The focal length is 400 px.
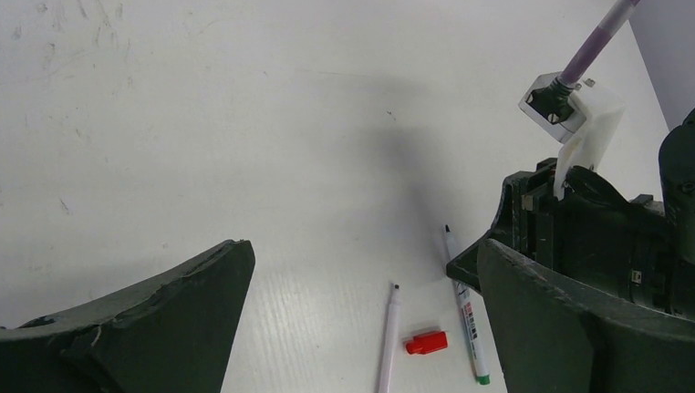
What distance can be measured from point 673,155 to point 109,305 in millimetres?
200

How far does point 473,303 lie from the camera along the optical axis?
1.119ft

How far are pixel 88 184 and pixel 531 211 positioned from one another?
258 mm

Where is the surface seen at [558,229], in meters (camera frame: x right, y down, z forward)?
(0.126, 0.020, 0.229)

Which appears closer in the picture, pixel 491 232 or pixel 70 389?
pixel 70 389

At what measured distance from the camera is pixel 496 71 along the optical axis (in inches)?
17.58

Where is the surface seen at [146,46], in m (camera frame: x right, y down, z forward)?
(-0.132, -0.099, 0.265)

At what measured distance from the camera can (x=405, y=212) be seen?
33.1 cm

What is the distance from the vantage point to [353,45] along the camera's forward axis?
1.154 feet

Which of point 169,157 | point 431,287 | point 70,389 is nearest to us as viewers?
point 70,389

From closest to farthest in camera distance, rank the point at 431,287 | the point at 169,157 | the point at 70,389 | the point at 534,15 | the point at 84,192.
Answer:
1. the point at 70,389
2. the point at 84,192
3. the point at 169,157
4. the point at 431,287
5. the point at 534,15

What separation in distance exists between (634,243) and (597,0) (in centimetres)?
61.9

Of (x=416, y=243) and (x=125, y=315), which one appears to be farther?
(x=416, y=243)

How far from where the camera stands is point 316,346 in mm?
266

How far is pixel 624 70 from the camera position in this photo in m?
0.621

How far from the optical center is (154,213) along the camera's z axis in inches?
9.50

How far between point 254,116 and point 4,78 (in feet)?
0.450

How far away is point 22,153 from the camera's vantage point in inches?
8.60

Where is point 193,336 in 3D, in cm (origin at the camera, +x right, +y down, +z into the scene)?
(-4.0, 3.7, 10.5)

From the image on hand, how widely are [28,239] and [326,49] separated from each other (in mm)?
243

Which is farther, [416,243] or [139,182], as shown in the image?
[416,243]

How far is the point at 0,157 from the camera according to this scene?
214mm

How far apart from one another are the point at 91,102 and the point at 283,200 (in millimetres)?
129
